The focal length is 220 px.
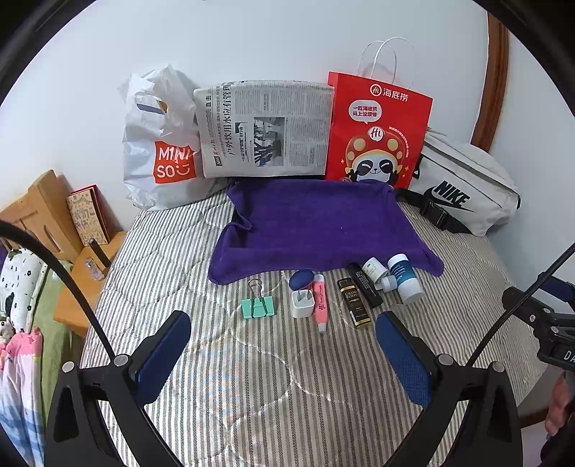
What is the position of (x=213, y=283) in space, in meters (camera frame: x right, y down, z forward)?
(-0.106, 0.051, 0.317)

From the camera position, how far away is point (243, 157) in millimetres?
397

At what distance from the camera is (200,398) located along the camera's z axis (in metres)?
0.200

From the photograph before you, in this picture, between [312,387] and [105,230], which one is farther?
[105,230]

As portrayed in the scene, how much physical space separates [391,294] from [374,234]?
0.128 m

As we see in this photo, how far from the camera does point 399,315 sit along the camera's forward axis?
28.2 centimetres

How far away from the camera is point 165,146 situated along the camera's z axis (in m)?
0.335

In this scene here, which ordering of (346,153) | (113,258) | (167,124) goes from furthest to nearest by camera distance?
(113,258) → (346,153) → (167,124)

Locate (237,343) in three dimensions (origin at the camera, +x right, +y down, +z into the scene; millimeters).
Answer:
(-58, 118, 256)

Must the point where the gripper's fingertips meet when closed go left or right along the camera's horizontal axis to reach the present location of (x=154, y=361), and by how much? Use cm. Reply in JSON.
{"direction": "left", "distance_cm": 5.0}

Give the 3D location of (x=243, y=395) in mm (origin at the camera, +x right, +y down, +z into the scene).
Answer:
(-46, 165, 208)

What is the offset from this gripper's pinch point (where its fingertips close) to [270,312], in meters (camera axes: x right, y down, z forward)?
(-0.017, 0.048, 0.151)

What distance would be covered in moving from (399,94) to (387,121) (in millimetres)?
72

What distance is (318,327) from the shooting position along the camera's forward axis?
0.270 meters

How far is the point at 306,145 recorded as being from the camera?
41.5 cm

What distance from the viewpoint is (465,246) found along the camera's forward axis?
394 millimetres

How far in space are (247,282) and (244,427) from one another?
20.1 centimetres

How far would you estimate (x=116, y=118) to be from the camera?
1.267ft

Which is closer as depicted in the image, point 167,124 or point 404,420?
point 404,420

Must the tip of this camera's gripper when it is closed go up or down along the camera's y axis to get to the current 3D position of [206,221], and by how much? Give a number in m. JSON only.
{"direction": "up", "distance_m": 0.090}

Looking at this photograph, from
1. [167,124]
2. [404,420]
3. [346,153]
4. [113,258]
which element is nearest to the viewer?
[404,420]

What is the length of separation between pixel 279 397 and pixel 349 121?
480mm

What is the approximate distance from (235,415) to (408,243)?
0.383 m

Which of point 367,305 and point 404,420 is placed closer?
point 404,420

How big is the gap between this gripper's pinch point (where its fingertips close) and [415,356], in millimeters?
81

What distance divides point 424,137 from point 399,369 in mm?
521

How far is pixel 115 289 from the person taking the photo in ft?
0.972
